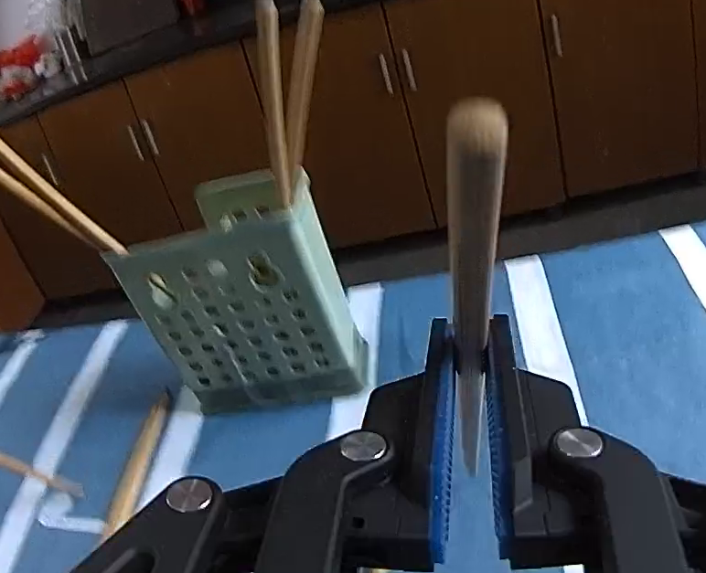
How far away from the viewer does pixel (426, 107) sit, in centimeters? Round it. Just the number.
136

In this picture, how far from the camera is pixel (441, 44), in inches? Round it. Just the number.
50

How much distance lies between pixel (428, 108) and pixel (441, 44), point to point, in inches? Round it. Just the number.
7

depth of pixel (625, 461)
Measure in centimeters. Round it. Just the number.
7

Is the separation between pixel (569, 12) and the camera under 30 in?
no

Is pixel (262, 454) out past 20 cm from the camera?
yes

